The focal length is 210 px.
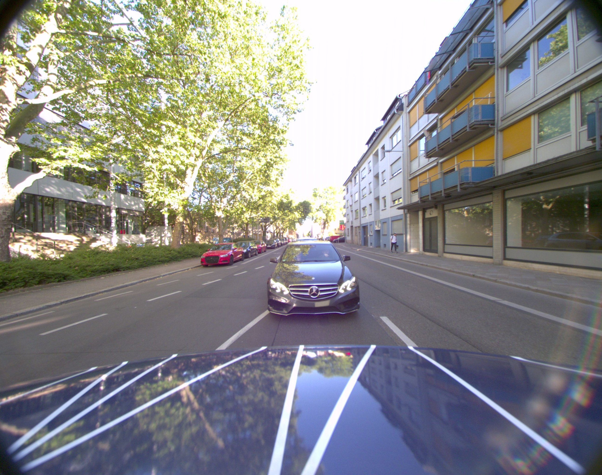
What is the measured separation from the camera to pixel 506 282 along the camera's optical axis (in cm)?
716

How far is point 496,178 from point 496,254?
3404mm

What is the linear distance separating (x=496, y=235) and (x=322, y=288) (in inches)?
407

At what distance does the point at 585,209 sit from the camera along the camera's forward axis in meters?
15.5

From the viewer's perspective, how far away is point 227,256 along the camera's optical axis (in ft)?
41.7

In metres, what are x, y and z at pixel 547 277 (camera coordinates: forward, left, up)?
(7.38, -8.58, -1.33)

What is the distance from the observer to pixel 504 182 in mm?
8229

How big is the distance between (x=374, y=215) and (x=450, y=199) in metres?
14.4

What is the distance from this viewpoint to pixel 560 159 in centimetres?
724

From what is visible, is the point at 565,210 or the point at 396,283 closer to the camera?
the point at 396,283

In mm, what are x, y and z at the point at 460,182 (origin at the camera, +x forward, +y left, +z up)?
(9717, -7277, 2624)

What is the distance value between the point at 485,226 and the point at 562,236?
4.82m

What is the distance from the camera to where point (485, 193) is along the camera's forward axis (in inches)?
393

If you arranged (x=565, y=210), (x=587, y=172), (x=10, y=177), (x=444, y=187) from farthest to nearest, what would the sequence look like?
(x=10, y=177) > (x=565, y=210) > (x=444, y=187) > (x=587, y=172)

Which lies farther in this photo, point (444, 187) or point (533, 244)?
point (533, 244)

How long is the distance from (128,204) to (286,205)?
2011 centimetres

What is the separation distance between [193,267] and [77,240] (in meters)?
10.4

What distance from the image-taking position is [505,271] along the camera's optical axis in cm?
887

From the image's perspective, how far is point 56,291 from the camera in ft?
23.7

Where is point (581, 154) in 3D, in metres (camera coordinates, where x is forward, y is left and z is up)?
(5.89, -7.78, 2.37)

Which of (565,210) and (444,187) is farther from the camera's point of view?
(565,210)

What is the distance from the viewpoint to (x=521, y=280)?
7.10 metres

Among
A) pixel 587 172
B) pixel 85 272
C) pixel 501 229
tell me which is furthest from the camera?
pixel 501 229
